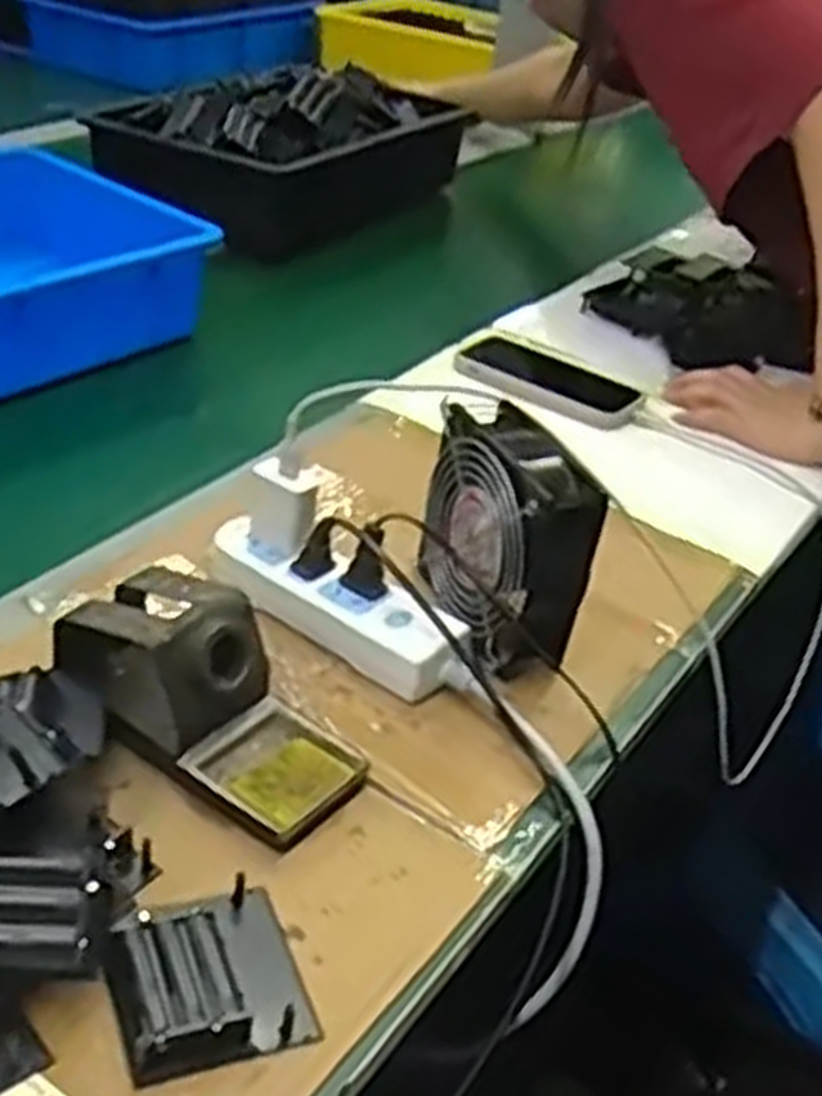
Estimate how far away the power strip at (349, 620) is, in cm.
69.7
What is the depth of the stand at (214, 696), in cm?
59.4
